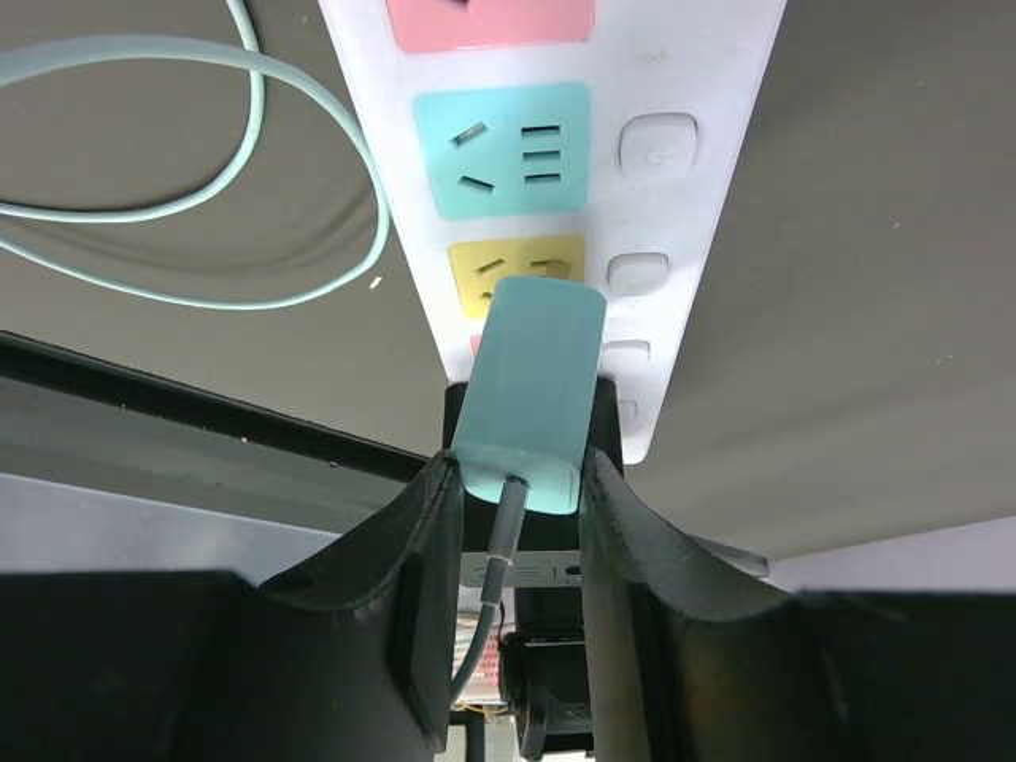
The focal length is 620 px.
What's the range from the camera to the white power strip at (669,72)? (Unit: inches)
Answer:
4.4 inches.
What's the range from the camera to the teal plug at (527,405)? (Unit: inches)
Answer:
5.0 inches.
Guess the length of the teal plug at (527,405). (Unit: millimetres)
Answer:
About 44 millimetres.
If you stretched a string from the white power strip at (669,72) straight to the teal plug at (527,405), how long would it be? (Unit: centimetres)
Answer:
About 6.8 centimetres, straight-line.
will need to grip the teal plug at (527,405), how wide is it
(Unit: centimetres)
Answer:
Close to 2.6 centimetres.
